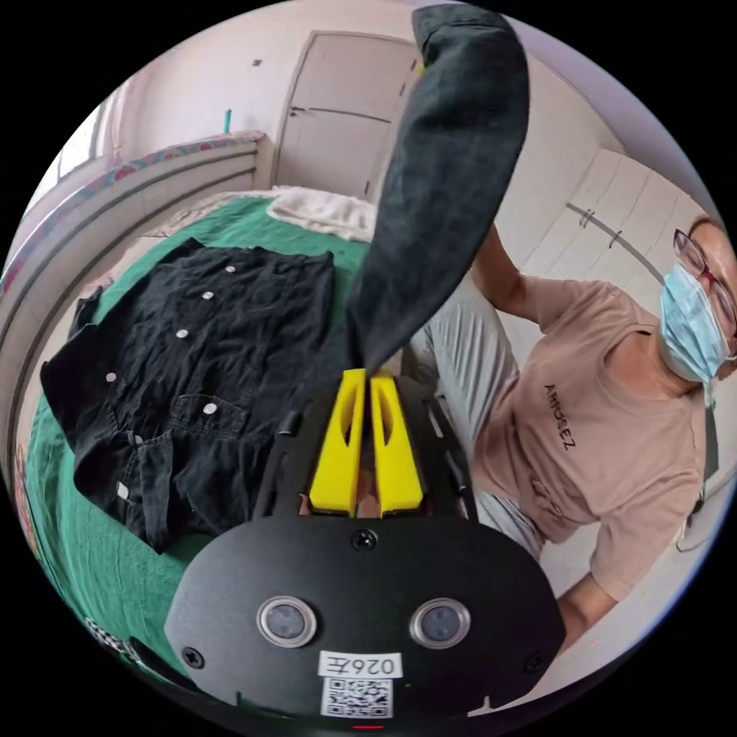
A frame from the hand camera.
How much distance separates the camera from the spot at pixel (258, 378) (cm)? ~36.0 centimetres.
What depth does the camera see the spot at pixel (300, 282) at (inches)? ~19.8 inches.
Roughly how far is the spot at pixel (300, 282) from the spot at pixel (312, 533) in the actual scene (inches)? ~22.0 inches.
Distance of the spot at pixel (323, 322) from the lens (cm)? ~45.3 centimetres.
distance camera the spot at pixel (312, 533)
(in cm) ~4.7 centimetres.
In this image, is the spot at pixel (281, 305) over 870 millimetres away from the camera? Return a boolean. False
